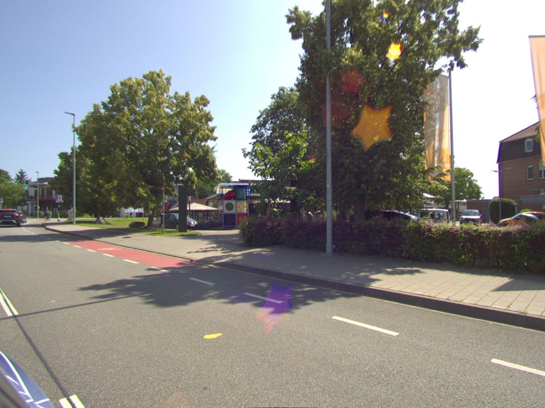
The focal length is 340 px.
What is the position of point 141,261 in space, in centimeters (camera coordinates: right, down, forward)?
(-398, 171, 1052)

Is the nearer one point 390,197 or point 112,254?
point 390,197

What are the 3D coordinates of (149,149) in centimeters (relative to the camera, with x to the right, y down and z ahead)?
(-756, -327, 2121)

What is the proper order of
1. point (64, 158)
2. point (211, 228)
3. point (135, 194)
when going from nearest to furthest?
point (135, 194)
point (211, 228)
point (64, 158)

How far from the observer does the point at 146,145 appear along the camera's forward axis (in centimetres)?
2353

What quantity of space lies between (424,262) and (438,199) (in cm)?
483

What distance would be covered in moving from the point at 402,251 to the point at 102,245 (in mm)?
13250

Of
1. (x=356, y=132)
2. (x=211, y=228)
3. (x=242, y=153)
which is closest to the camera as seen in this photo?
(x=356, y=132)

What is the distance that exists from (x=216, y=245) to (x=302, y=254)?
4.81m

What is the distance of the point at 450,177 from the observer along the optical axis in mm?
11315

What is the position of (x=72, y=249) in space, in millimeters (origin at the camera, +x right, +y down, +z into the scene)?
(-8150, 1785, 14177)

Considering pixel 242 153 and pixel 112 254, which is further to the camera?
pixel 242 153

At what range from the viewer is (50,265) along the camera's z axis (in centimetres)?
949

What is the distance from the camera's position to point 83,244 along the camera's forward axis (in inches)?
643

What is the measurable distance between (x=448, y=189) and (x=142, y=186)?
652 inches

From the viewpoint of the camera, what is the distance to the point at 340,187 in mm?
11250

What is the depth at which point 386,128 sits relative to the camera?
12.7m

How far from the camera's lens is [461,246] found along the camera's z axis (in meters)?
7.71

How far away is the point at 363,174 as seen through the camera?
11.0 metres

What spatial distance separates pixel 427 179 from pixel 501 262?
15.2 feet

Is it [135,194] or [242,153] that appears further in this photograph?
[242,153]

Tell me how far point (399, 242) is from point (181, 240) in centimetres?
1157

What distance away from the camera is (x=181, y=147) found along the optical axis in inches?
907
